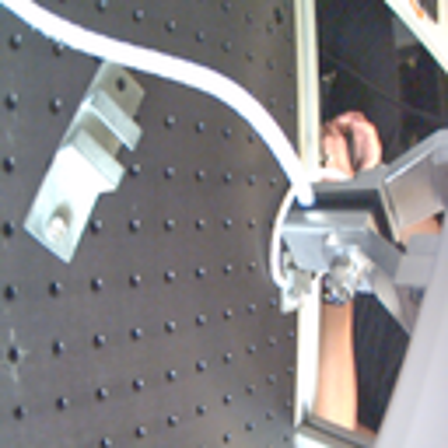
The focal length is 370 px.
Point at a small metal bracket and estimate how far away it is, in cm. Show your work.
Position in the image: (85, 166)
Opposite edges: (59, 148), (122, 179)
Span in pixels = √((122 - 59)² + (179 - 148)²) = 70 px
True span ≈ 3.5 cm
Distance from the camera = focal length · true span / span in pixels = 370 · 3.5 / 70 = 18.5 cm
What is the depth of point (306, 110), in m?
0.347
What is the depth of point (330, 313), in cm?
51.8
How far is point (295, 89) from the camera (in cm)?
31.5
